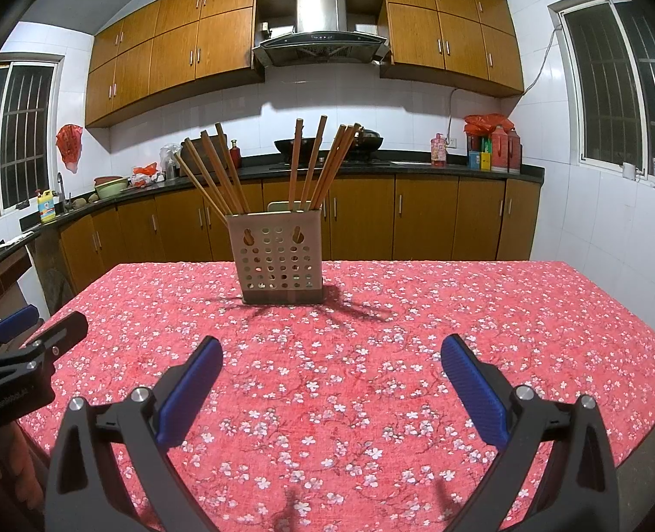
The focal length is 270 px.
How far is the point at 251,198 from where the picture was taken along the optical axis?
1456 mm

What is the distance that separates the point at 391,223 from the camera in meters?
1.534

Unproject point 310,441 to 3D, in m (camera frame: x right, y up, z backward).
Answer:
(-0.015, -0.150, -0.191)

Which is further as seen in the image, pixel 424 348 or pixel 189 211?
pixel 189 211

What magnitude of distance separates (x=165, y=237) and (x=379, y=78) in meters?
1.943

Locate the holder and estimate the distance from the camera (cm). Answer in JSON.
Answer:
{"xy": [278, 259], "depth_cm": 37.2}

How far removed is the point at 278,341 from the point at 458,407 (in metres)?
0.223

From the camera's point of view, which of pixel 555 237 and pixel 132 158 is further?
pixel 132 158

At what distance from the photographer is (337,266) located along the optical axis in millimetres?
521

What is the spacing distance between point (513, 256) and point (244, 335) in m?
1.987

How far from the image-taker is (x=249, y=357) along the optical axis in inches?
11.45

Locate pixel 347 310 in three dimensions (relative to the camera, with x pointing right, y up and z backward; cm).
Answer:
(2.8, -6.4, -38.2)

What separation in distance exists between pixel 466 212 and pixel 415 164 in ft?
1.605

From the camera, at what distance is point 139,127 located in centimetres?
170.8

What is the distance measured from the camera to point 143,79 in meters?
1.235

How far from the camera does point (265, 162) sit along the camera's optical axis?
1884 mm

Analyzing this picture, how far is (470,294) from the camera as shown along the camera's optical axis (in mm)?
406
